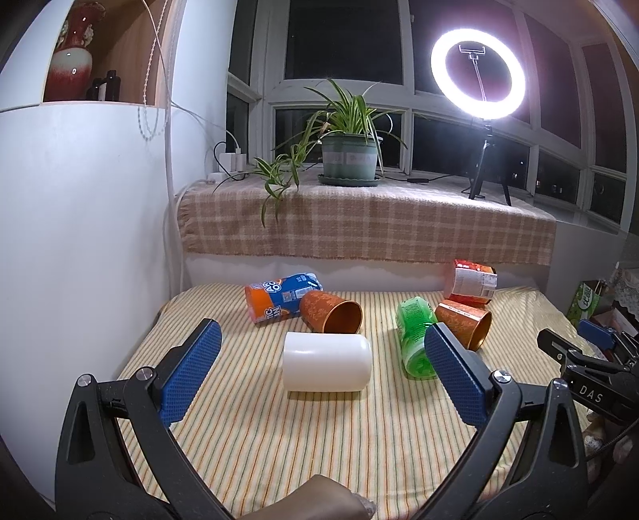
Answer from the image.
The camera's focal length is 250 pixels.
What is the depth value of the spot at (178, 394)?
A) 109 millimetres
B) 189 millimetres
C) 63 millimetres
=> C
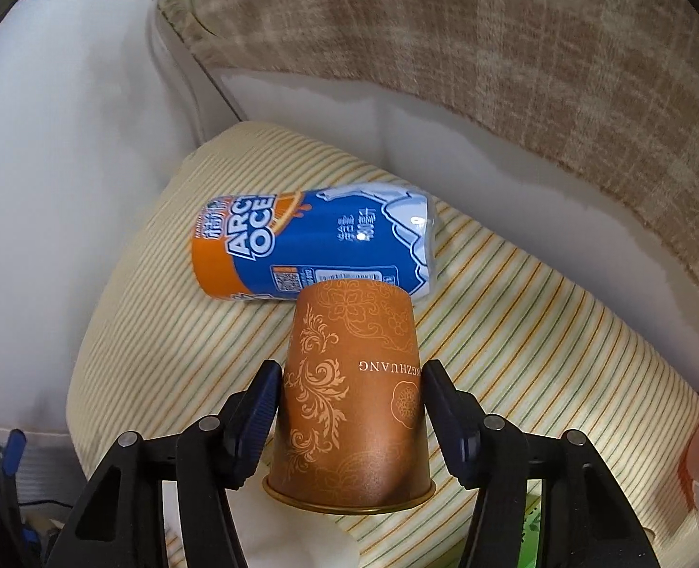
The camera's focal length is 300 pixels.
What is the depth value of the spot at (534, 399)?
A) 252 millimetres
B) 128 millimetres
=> B
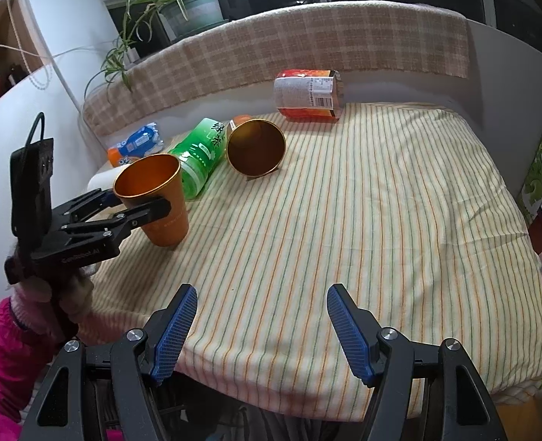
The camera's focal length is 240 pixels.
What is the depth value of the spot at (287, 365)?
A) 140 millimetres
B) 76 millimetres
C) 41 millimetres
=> A
